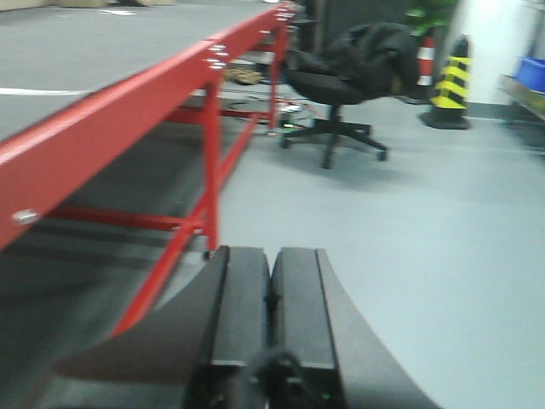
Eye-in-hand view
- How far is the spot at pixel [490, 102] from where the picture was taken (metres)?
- The depth is 3.03 meters.
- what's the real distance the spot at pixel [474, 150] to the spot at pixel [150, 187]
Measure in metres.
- Looks like 1.93 meters.
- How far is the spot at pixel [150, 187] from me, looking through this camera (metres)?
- Somewhere near 2.00 meters.
